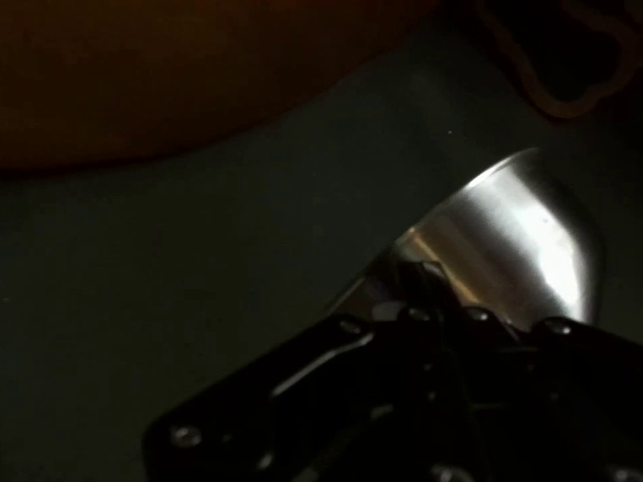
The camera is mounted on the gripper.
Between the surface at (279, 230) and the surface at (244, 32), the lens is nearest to the surface at (244, 32).
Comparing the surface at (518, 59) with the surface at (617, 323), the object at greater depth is the surface at (518, 59).
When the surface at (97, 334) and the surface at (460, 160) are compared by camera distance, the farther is the surface at (460, 160).
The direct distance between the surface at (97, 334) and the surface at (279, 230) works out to thirty-two centimetres.
